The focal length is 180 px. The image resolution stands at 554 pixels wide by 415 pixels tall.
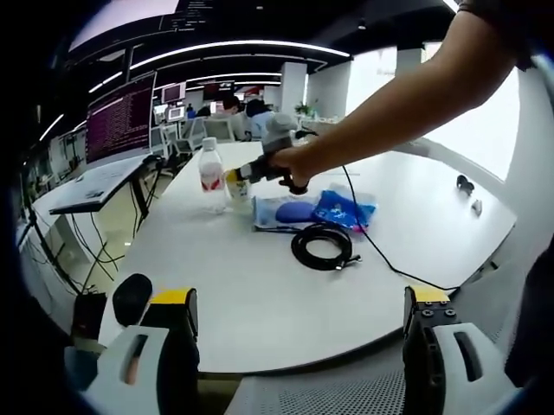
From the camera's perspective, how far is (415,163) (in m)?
1.090

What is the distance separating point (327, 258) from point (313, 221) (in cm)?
10.9

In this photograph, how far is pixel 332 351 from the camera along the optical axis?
18.1 cm

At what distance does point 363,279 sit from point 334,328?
10.7cm

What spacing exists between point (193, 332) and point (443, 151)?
2981 mm

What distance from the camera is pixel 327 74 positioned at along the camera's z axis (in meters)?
4.502

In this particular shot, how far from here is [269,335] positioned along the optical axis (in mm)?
199

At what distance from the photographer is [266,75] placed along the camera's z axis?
4924 mm

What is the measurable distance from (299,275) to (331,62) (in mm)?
6092

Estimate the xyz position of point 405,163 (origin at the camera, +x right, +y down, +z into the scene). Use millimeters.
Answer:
(728, -324, 1017)

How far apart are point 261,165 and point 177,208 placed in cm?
27.8

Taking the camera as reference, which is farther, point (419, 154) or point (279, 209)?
point (419, 154)

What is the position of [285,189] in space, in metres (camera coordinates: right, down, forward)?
(-0.028, -0.070, 0.548)

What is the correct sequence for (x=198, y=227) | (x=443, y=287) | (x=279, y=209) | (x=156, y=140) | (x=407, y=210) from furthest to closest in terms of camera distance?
1. (x=156, y=140)
2. (x=407, y=210)
3. (x=279, y=209)
4. (x=198, y=227)
5. (x=443, y=287)

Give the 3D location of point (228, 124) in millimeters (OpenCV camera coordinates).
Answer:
(-781, -1047, 1876)

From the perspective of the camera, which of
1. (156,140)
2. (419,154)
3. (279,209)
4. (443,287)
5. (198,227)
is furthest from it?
(419,154)

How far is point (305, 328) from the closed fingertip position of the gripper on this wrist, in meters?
0.137

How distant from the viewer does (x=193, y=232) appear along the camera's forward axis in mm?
354

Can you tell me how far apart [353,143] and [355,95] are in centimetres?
463.2

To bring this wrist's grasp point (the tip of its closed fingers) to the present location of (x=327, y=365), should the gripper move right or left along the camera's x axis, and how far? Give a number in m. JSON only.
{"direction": "right", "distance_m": 0.046}

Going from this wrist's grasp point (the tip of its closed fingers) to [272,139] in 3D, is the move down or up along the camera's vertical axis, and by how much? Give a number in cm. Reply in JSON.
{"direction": "up", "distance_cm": 19.0}

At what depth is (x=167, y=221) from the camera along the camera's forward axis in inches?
14.69

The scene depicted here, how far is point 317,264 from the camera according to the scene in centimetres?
30.3

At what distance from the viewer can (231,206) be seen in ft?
1.470

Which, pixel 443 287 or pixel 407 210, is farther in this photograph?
pixel 407 210

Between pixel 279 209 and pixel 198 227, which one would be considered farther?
pixel 279 209

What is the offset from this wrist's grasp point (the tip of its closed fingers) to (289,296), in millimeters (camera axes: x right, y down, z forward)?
(-5, 73, 130)
